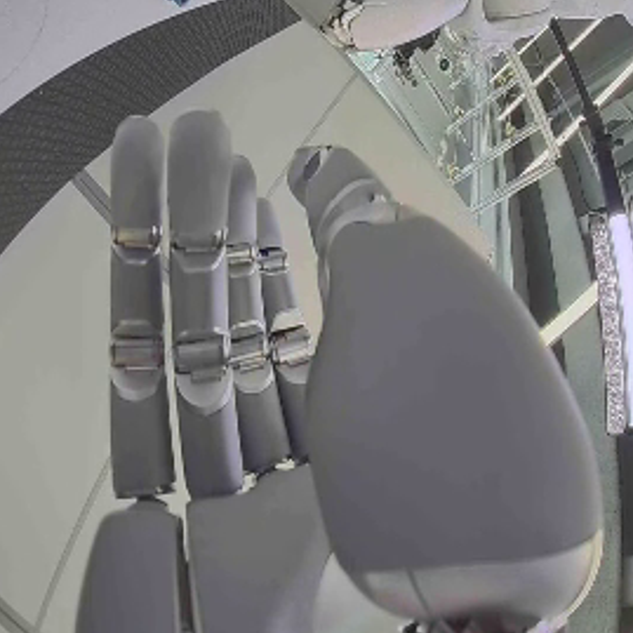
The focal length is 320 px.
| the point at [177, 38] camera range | 0.27 m |
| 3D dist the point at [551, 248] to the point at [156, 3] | 2.60 m |
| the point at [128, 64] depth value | 0.23 m |
